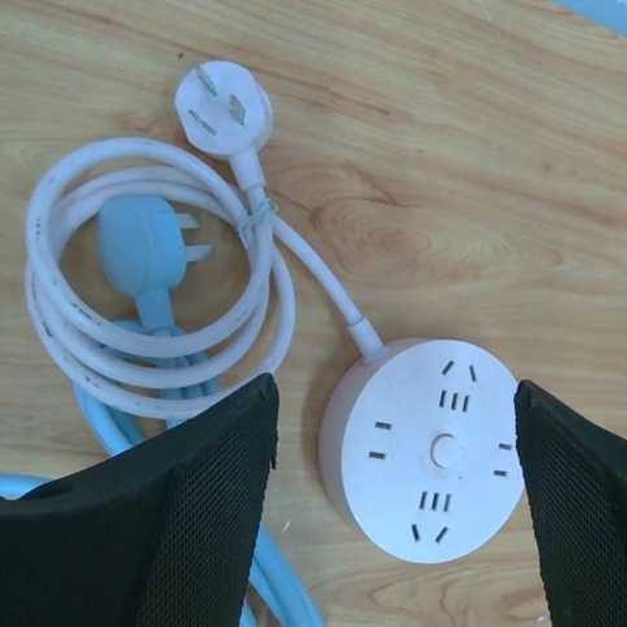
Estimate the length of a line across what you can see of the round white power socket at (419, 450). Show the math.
Actual span ≈ 9.9 cm
Endpoints: (412, 338), (427, 561)
Span in pixels = sqrt((427 - 412)^2 + (561 - 338)^2) = 224 px
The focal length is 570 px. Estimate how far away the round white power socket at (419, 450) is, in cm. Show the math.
Distance from the camera = focal length * actual span / span in pixels = 570 * 9.9 / 224 = 25.2 cm
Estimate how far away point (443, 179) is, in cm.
29.0
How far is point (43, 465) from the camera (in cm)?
20.9
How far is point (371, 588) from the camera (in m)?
0.27
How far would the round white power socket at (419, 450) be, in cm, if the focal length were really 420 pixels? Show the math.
Distance from the camera = focal length * actual span / span in pixels = 420 * 9.9 / 224 = 18.6 cm
